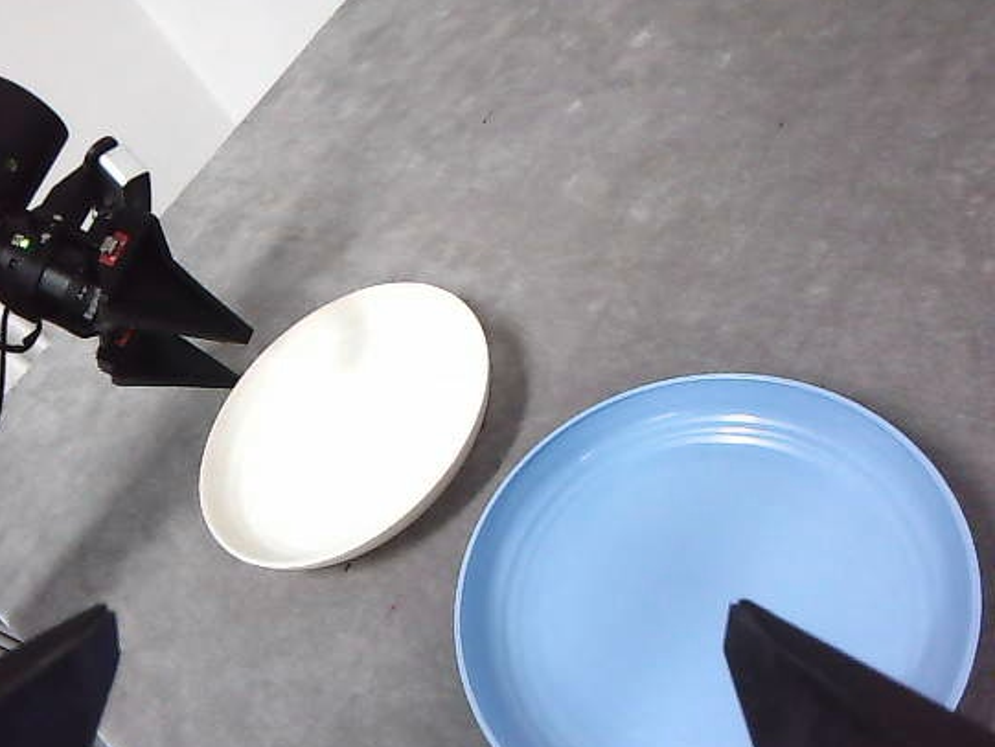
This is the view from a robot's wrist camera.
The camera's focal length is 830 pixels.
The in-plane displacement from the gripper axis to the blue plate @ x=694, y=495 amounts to 11.9 cm to the right and 8.6 cm down.
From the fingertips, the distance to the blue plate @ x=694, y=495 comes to 26.8 cm.
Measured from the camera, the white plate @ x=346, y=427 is 50.5 cm away.
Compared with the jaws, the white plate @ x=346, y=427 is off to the left.
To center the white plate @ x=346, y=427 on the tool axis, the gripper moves 4.6 cm to the left and 10.9 cm down.
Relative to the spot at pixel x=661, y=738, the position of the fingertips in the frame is higher.
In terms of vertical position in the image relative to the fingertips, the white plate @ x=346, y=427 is further up.
